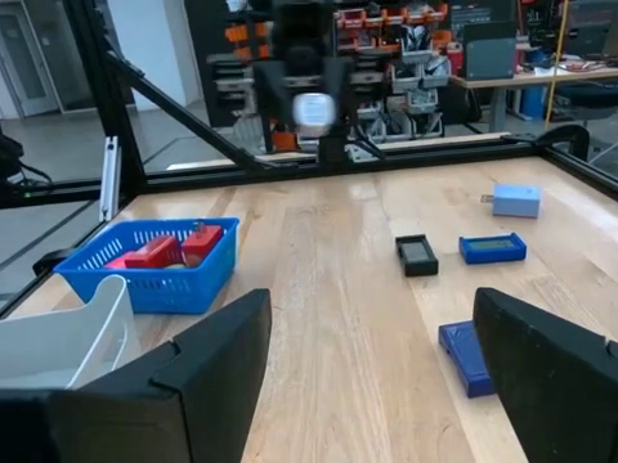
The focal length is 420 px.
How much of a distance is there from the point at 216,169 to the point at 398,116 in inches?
68.04

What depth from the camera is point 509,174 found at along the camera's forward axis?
0.645m

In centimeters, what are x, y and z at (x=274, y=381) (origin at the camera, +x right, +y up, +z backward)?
(-2.5, -11.3, -31.3)

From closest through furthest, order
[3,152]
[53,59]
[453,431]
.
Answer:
[453,431]
[3,152]
[53,59]

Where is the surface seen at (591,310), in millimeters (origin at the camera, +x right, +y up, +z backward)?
(239, -67, -336)

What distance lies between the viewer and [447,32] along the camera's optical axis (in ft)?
6.864

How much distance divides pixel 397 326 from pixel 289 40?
0.296m

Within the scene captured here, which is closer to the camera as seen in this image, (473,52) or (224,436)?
(224,436)

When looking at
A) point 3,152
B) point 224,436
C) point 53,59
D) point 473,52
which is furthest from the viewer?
point 53,59

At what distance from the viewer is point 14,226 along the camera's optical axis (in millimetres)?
3092

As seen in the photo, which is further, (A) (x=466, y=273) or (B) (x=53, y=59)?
(B) (x=53, y=59)

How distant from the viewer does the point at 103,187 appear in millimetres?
683

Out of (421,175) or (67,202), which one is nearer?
(421,175)

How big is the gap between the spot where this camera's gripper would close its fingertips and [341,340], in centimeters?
24.7

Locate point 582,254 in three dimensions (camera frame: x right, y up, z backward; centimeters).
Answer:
(28.4, -2.3, -41.3)

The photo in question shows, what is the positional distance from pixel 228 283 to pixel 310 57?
0.247m

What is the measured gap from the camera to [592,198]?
1.732 feet

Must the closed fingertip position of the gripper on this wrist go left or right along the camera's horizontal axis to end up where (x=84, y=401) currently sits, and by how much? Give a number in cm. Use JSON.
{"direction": "left", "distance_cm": 3.8}

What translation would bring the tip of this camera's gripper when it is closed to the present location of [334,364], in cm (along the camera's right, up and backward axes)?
(0.3, -8.5, -21.3)

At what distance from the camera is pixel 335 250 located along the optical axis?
0.487 meters

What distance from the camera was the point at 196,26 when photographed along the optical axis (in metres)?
3.613

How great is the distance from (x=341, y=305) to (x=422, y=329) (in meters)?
0.080

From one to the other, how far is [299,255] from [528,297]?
0.245 metres

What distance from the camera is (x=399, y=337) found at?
338mm

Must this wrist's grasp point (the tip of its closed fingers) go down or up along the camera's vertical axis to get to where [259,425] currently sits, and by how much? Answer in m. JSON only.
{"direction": "down", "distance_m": 0.111}

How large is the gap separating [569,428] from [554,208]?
52.8cm

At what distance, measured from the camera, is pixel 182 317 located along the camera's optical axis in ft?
1.325
